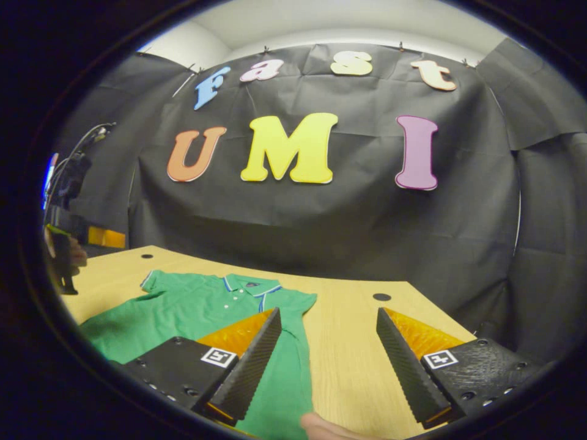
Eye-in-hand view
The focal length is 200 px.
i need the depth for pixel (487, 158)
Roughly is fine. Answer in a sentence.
Pixel (487, 158) has a depth from the camera of 419 mm.

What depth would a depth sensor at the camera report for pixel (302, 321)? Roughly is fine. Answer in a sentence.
As far as I can tell, pixel (302, 321) is 365 mm from the camera.

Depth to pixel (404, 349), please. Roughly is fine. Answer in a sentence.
The range from the camera to pixel (404, 349) is 69 mm.

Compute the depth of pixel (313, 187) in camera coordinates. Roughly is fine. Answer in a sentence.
The range from the camera to pixel (313, 187) is 642 mm.

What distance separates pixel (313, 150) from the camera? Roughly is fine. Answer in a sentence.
As far as I can tell, pixel (313, 150) is 641 mm from the camera.

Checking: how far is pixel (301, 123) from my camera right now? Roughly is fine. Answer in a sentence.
Pixel (301, 123) is at a depth of 655 mm.

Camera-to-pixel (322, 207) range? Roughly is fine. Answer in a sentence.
Along the camera's viewing axis, pixel (322, 207) is 630 mm out.

